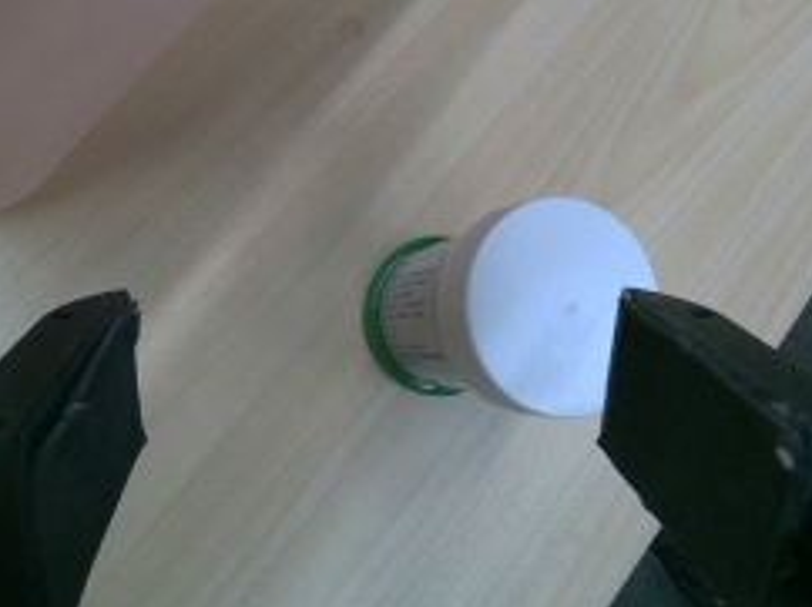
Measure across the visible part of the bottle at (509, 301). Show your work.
Physical size ≈ 3.6 cm
Opposite edges: (489, 399), (530, 202)
Size in the image = sqrt((530 - 489)^2 + (399 - 202)^2) = 201 px
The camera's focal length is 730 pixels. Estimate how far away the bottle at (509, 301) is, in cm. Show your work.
Distance from the camera = focal length * physical size / size in the image = 730 * 3.6 / 201 = 13.1 cm
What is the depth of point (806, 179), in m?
0.22
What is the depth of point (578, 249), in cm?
13.4
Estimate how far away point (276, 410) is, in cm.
17.0
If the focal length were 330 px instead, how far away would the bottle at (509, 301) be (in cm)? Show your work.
Distance from the camera = focal length * physical size / size in the image = 330 * 3.6 / 201 = 5.9 cm
